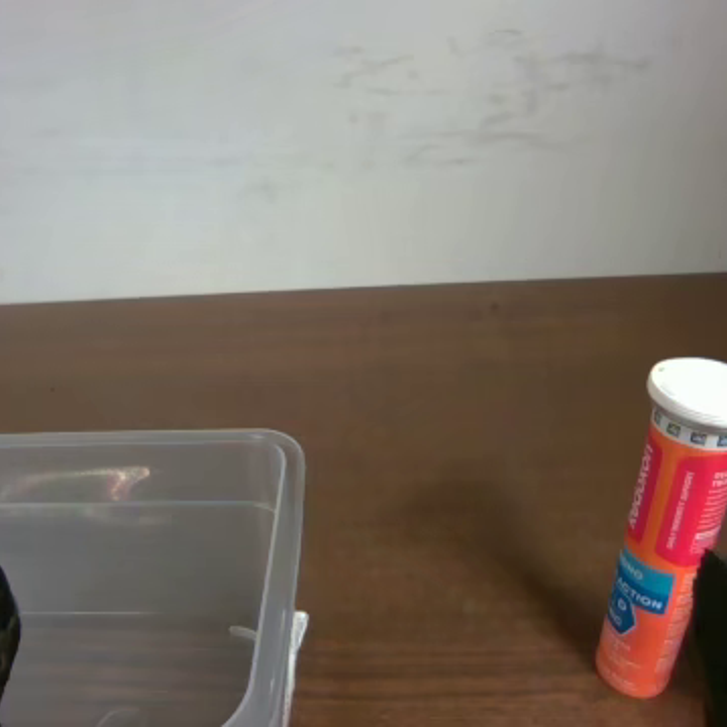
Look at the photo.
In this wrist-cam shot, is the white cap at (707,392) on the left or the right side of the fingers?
right

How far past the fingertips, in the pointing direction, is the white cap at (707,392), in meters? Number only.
0.100

